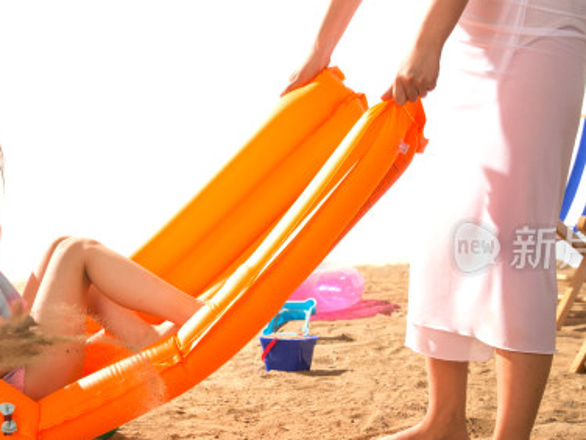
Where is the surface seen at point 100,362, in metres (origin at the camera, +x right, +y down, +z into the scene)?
(-0.47, 0.35, 2.22)

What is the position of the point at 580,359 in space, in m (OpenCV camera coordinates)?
(1.08, 0.53, 3.64)

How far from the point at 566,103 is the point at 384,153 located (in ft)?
1.50

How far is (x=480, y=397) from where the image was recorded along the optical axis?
3.19 metres

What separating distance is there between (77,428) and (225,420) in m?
1.06

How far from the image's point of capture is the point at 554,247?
7.19 ft

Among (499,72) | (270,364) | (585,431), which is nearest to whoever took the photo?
(499,72)

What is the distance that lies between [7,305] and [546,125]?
1.32 metres

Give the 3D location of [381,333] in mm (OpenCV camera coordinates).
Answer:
(393, 516, 4266)

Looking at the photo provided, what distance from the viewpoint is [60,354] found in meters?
1.97

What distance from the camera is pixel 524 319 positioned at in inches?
85.9

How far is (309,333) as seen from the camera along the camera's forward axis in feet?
13.6

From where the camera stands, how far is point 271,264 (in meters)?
1.92

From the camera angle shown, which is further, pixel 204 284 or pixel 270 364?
pixel 270 364

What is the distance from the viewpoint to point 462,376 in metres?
2.54

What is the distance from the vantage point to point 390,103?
2.09 m

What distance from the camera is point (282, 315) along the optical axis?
4.10 m

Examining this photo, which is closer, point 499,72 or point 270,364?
point 499,72

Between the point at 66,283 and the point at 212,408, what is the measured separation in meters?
1.09

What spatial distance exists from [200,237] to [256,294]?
555mm

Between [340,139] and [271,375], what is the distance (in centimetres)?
130

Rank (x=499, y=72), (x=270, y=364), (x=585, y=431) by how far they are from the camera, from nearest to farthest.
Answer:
(x=499, y=72) → (x=585, y=431) → (x=270, y=364)
